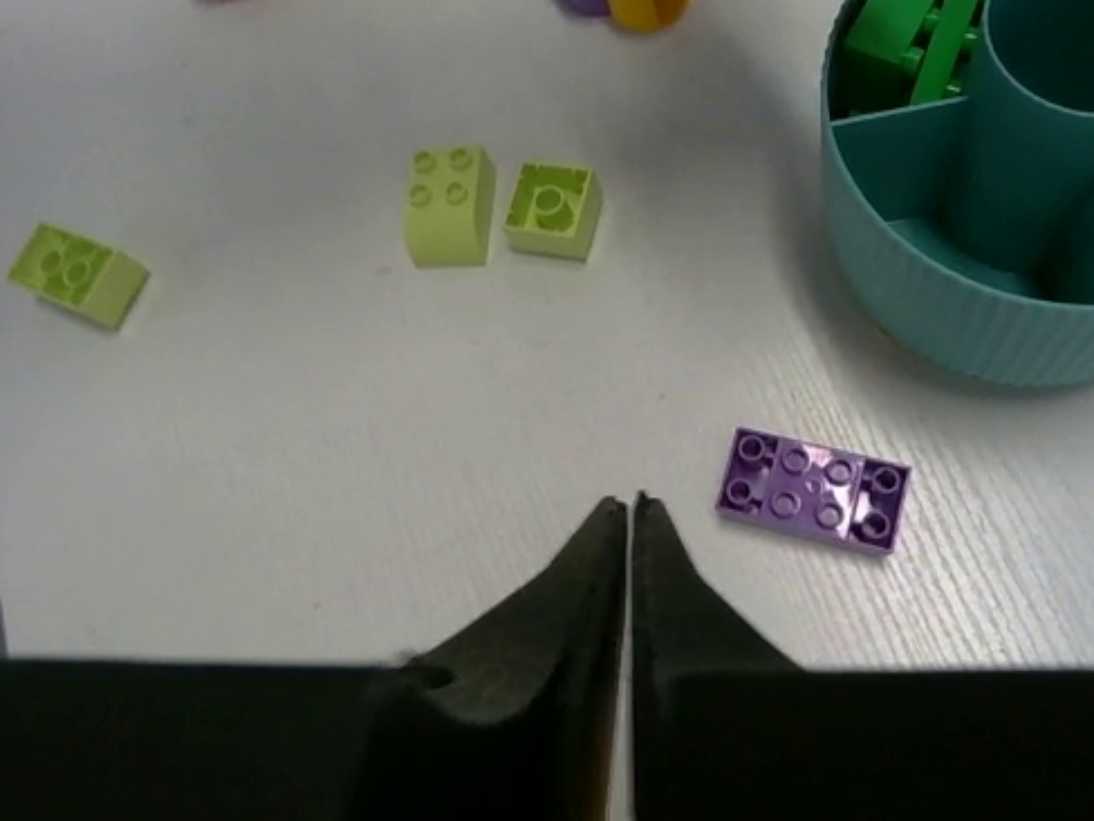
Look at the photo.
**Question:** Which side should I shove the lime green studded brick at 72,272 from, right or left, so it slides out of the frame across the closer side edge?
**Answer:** Right.

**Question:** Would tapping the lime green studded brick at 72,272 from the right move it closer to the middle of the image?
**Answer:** No.

